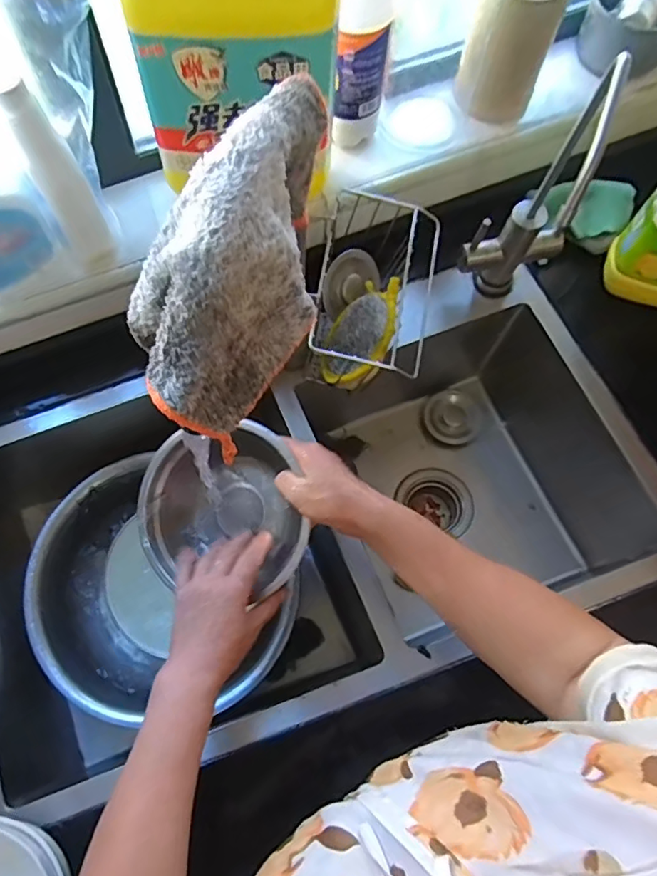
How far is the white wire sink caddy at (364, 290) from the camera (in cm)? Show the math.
Endpoints: (386, 195), (353, 390)
Physical size: about 21.4 cm
Size in pixels = sqrt((386 - 353)^2 + (390 - 195)^2) = 198 px
Focal length: about 540 px
Distance = focal length * physical size / size in pixels = 540 * 21.4 / 198 = 58.4 cm
